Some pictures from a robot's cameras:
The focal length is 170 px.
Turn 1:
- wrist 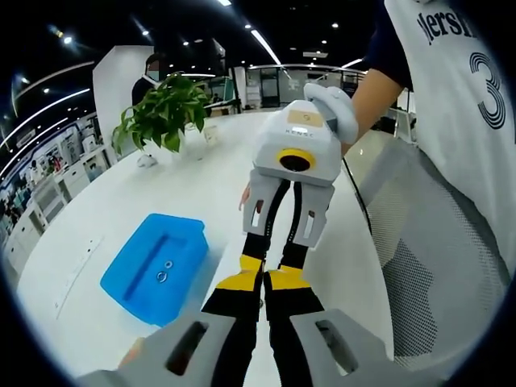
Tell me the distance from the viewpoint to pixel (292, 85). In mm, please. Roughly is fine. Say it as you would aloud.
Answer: Five thousand one hundred thirty-seven millimetres
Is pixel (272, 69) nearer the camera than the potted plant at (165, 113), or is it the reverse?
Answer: The potted plant at (165, 113)
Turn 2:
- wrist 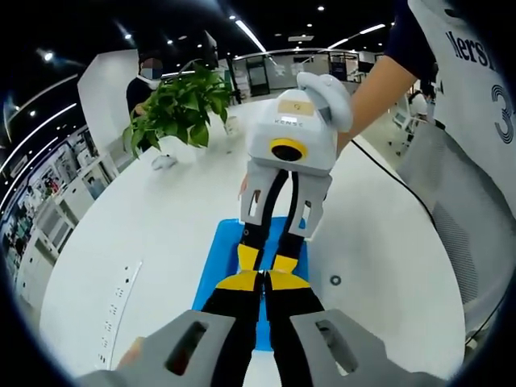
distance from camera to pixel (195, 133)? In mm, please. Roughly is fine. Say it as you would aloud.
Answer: Four hundred forty-seven millimetres
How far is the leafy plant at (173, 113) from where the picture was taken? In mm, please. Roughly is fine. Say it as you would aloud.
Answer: Three hundred eighty-six millimetres
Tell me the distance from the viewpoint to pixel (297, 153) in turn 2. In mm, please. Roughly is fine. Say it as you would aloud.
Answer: One hundred sixteen millimetres
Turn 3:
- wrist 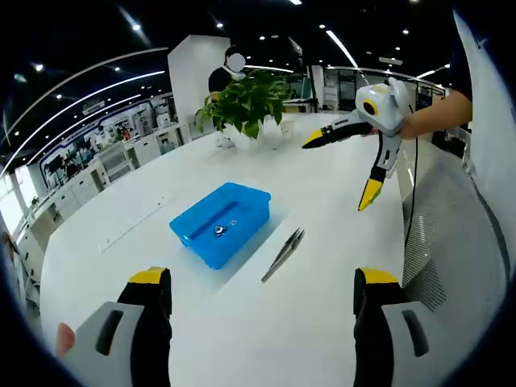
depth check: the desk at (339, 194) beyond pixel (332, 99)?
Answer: No
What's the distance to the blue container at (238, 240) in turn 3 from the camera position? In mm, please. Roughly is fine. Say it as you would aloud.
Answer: Two hundred seventy-four millimetres
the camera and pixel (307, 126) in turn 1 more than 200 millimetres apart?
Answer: No
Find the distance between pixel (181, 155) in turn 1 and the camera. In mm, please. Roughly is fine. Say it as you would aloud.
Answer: Six hundred fifty-eight millimetres
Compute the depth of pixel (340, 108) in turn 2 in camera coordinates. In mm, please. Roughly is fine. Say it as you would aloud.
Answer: One hundred three millimetres
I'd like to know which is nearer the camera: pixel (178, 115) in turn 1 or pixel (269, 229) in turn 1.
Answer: Pixel (269, 229) in turn 1
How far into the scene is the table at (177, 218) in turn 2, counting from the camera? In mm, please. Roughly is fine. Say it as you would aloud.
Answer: Three hundred forty-four millimetres
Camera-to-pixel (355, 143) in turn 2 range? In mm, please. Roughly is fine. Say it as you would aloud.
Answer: Four hundred seventy-seven millimetres
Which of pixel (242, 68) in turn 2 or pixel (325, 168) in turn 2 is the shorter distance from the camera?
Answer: Pixel (325, 168) in turn 2
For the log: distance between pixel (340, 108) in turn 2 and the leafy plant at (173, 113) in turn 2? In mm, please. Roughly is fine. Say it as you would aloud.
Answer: Four hundred forty-three millimetres
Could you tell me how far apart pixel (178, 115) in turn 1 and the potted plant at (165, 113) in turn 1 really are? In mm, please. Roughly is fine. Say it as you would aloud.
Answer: Seventy-five millimetres
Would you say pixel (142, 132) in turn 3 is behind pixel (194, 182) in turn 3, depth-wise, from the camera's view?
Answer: Yes
